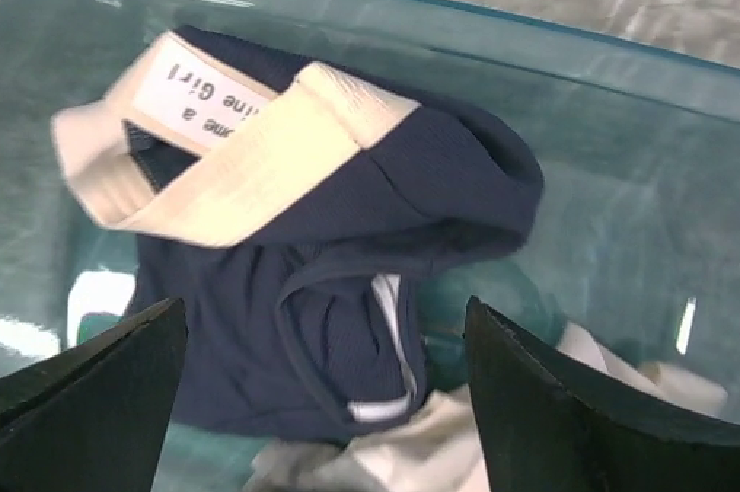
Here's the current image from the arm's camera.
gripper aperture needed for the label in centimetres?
3.6 centimetres.
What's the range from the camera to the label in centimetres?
20.4 centimetres.
